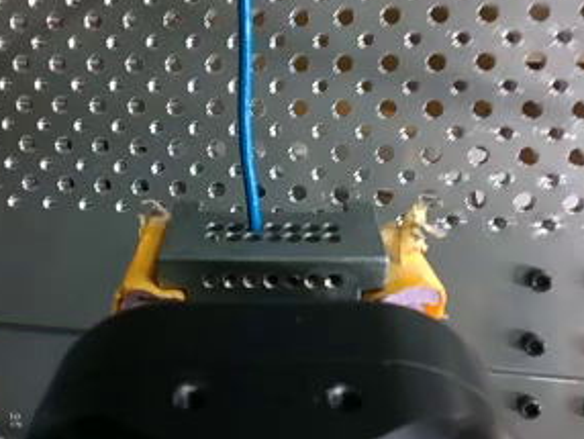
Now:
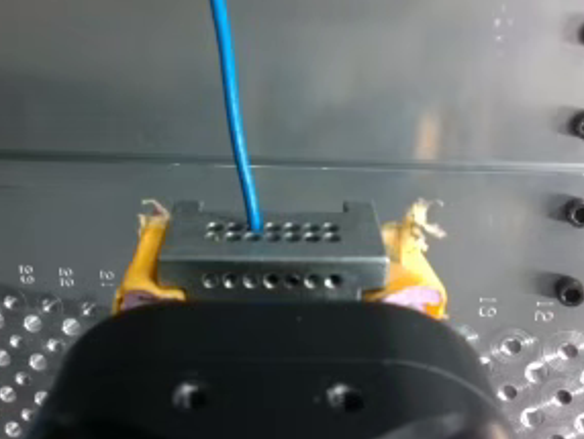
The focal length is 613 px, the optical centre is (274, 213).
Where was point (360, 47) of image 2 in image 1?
hidden
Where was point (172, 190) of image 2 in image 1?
hidden
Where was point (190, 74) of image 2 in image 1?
hidden
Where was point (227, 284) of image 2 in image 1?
moved
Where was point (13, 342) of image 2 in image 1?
out of view
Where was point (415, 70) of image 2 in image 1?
hidden
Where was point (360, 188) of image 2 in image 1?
hidden
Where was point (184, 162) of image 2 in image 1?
hidden
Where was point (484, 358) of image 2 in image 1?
out of view
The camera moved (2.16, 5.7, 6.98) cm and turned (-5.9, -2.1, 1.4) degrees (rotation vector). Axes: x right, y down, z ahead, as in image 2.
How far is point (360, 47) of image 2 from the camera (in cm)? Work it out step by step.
In image 1: hidden, so can't triangulate
Depth ≈ 22.0 cm
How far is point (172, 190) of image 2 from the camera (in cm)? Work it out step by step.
In image 1: hidden, so can't triangulate
Depth ≈ 25.2 cm
